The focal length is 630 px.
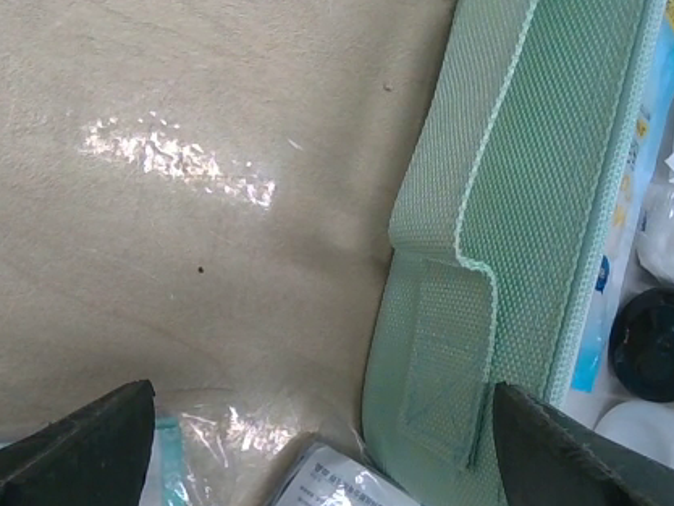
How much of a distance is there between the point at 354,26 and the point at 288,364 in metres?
0.108

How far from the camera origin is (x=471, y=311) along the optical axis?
0.528 ft

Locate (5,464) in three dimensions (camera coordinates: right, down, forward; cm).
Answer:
(-5.0, 3.2, 9.4)

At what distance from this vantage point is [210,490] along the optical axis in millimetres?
188

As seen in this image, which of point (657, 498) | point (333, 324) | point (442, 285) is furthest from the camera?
point (333, 324)

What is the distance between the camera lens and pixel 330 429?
20.6cm

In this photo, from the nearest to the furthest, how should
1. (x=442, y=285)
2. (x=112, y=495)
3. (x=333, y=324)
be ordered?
(x=112, y=495), (x=442, y=285), (x=333, y=324)

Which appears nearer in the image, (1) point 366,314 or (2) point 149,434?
(2) point 149,434

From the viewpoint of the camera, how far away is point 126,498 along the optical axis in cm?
12.7

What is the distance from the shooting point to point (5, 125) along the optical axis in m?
0.160

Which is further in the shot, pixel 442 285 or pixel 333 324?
pixel 333 324

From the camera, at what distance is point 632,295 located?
0.832ft

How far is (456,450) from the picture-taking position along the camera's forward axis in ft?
0.529

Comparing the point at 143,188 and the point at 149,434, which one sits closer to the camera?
the point at 149,434

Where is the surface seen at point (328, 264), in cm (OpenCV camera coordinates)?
(-0.2, 0.4, 20.3)

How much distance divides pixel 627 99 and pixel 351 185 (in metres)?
0.088

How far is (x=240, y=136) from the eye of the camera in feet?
0.615

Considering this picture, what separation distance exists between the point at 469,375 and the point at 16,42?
0.141 m

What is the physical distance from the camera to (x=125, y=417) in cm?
12.8

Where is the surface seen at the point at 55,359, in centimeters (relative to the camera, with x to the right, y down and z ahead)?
(-7.5, 2.9, 16.8)

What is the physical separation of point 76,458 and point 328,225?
0.375 ft

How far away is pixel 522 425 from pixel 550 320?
0.034m

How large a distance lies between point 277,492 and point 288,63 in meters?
0.133
